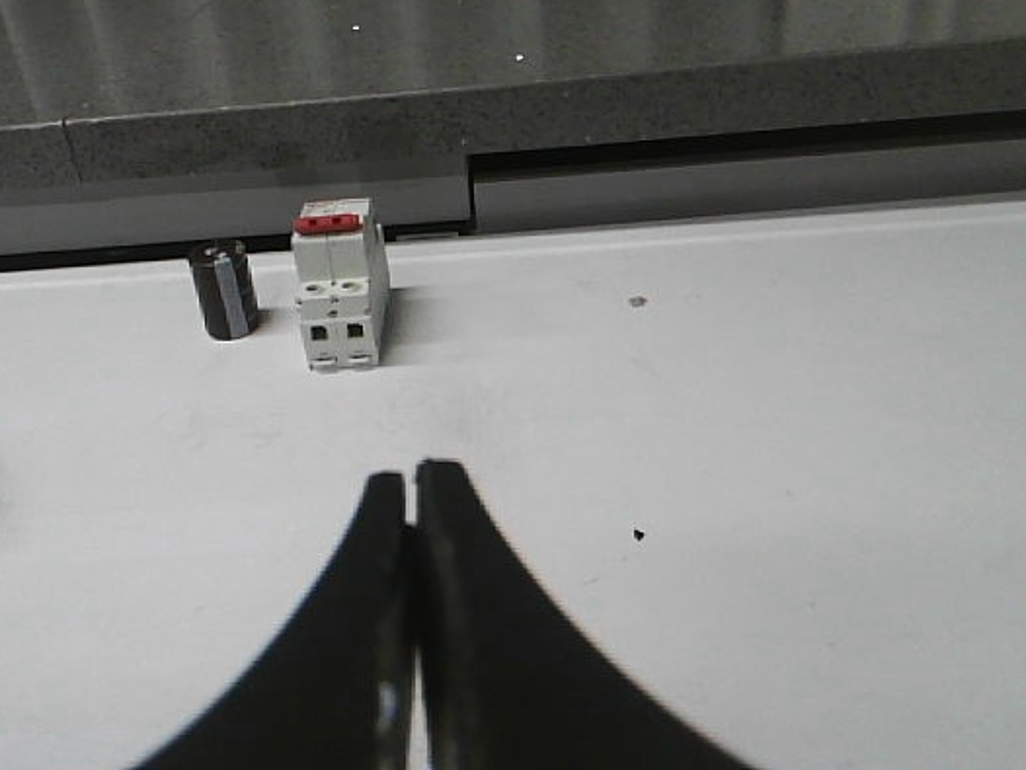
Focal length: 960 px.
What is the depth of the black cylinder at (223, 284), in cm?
50.4
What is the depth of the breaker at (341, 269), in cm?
48.3
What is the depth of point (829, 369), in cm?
42.5
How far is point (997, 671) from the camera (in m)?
0.286
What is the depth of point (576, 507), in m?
0.367
